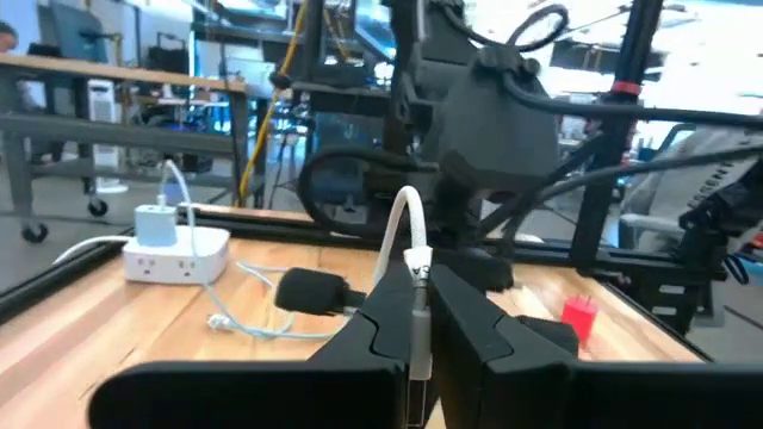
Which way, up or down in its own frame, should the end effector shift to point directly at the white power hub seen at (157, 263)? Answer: down
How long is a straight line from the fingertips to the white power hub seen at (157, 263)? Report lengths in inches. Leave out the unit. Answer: 16.9
